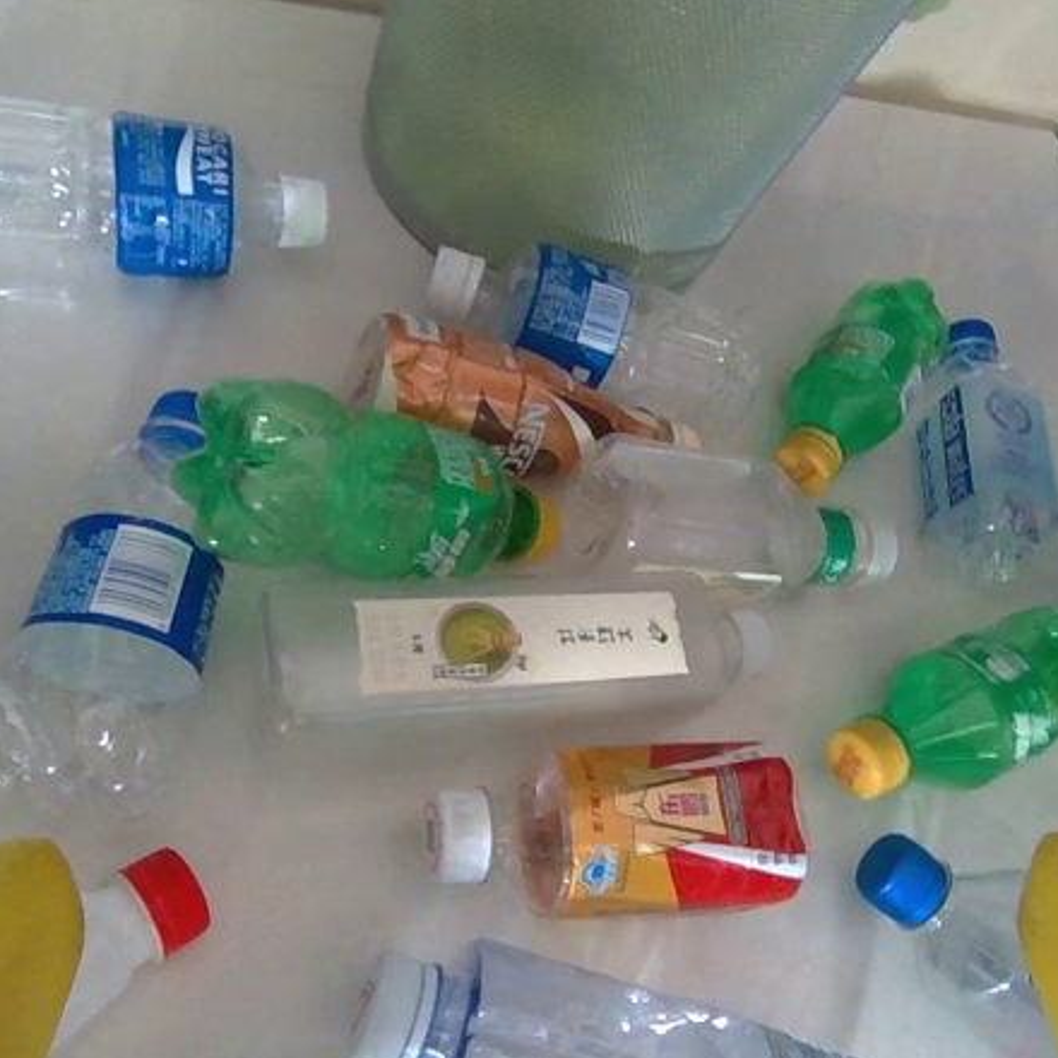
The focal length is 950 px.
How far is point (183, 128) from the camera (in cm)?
38.8
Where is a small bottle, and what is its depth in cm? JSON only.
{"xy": [994, 513], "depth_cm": 46.8}
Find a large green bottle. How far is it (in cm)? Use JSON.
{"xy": [299, 477], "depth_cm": 29.7}
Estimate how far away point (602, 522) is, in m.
0.387
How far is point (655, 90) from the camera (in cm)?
37.9
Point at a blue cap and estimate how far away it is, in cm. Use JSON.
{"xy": [902, 878], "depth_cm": 36.0}
